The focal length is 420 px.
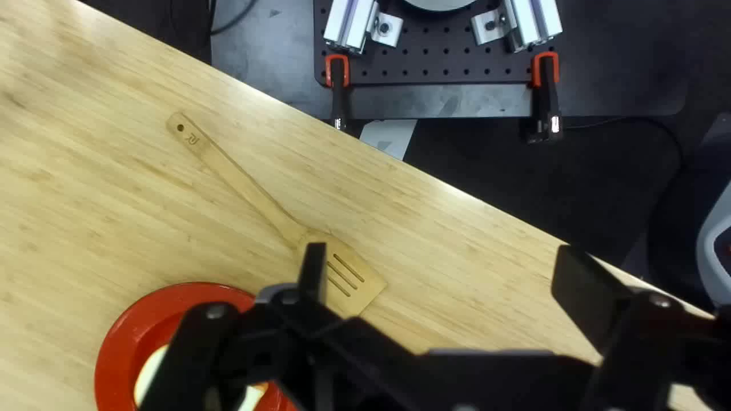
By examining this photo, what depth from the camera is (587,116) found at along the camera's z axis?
541 millimetres

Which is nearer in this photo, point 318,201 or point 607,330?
point 607,330

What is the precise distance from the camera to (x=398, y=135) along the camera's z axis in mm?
1278

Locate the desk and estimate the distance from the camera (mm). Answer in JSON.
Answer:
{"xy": [468, 256], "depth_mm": 464}

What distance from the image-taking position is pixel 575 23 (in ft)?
1.717

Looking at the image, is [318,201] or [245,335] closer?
[245,335]

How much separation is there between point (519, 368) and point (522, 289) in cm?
40.2

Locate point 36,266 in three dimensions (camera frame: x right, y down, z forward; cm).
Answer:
(-39.1, 7.0, 50.0)

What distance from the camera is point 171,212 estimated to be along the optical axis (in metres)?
0.482

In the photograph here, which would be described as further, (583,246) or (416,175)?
(583,246)

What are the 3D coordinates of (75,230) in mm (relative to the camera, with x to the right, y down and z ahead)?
(-340, 26, 492)

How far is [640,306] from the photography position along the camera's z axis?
112mm

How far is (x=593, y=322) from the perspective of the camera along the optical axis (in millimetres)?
134

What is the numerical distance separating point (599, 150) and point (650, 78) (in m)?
0.841

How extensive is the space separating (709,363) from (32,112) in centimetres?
61.3

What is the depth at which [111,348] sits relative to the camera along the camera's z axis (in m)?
0.482

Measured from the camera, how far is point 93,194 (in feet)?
1.592

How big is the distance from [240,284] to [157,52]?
27.4 centimetres

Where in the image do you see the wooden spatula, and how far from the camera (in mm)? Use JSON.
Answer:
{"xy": [240, 182], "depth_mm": 469}
